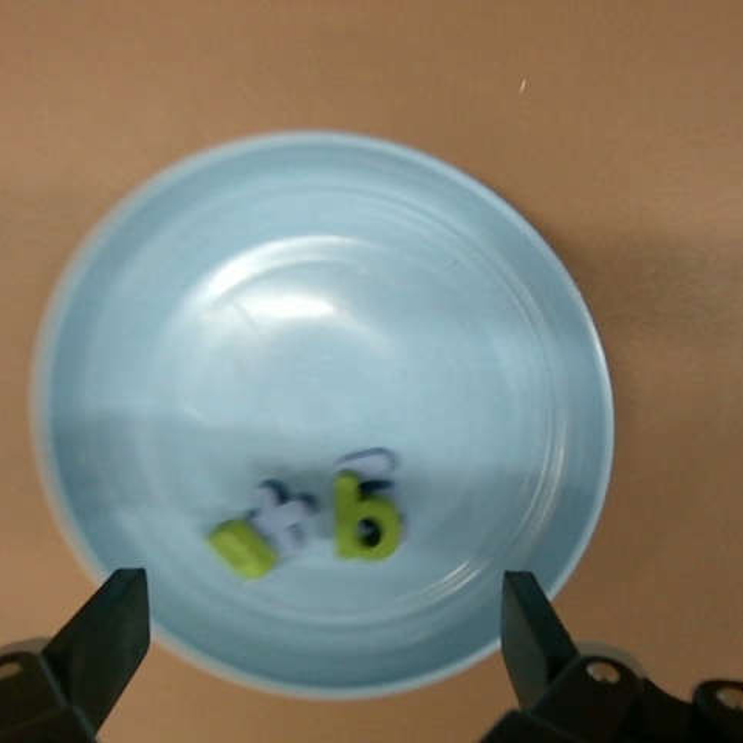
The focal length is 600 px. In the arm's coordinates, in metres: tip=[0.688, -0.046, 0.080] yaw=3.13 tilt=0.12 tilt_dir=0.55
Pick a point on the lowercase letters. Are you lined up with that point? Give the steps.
Lowercase letters: pixel (347, 528)
Spot straight below the gripper: (349, 528)
Gap right in the image ≈ 0.000 m
Gap up in the image ≈ 0.000 m
Image right, in the arm's axes = (cos(yaw), sin(yaw)) = (cos(3.13), sin(3.13)) = (-1.000, 0.012)
Image up, in the arm's axes = (-sin(yaw), cos(yaw)) = (-0.012, -1.000)
Move = gap right × image right + gap up × image up = 0.000 × (-1.000, 0.012) + 0.000 × (-0.012, -1.000) = (0.000, 0.000) m
Goal = tip + move = (0.688, -0.046) + (0.000, 0.000) = (0.688, -0.046) m
Distance to move = √(0.000² + 0.000²) = 0.000 m
Lined up (within 0.02 m)? 0.000 < 0.02, so yes
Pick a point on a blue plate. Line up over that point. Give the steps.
Blue plate: pixel (172, 310)
Spot straight below the gripper: (349, 528)
Gap right in the image ≈ -0.066 m
Gap up in the image ≈ 0.078 m
Image right, in the arm's axes = (cos(yaw), sin(yaw)) = (cos(3.13), sin(3.13)) = (-1.000, 0.012)
Image up, in the arm's axes = (-sin(yaw), cos(yaw)) = (-0.012, -1.000)
Move = gap right × image right + gap up × image up = -0.066 × (-1.000, 0.012) + 0.078 × (-0.012, -1.000) = (0.065, -0.079) m
Goal = tip + move = (0.688, -0.046) + (0.065, -0.079) = (0.753, -0.125) m
Distance to move = √(0.065² + (-0.079)²) = 0.102 m
Lined up already (within 0.02 m)? 0.102 ≥ 0.02, so no
